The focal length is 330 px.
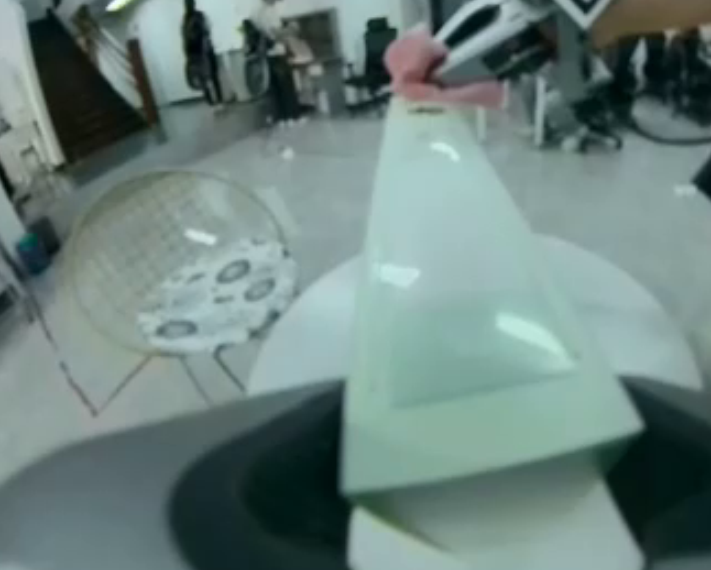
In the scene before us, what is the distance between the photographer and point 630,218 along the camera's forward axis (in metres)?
1.367

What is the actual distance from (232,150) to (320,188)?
70.14 inches

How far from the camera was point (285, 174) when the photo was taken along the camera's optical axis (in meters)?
2.768

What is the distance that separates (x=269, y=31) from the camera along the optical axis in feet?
11.469

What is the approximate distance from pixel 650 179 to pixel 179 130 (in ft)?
16.075

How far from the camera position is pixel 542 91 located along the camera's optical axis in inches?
73.35

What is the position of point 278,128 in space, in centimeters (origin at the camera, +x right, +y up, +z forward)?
(-103.2, 184.5, 393.5)

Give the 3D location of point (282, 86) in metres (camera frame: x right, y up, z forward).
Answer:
(-1.013, 2.300, 3.712)

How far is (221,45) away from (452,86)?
5661 mm

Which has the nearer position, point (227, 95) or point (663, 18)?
point (663, 18)

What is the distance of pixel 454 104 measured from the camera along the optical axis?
0.254m

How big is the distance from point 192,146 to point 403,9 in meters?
3.616

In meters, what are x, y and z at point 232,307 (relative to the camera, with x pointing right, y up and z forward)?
(-0.288, -0.055, 0.821)

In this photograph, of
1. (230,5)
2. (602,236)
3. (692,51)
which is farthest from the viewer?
(230,5)

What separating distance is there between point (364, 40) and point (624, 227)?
360.9cm

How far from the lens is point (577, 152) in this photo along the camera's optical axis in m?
2.042

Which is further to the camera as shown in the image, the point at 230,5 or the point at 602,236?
the point at 230,5

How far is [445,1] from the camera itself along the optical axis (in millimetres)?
4153

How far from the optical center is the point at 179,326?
77.4 cm

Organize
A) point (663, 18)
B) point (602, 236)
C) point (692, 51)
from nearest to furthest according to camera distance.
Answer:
1. point (663, 18)
2. point (602, 236)
3. point (692, 51)

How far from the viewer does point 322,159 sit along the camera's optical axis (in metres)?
2.864

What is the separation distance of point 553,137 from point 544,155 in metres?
0.288

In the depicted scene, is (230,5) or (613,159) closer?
(613,159)
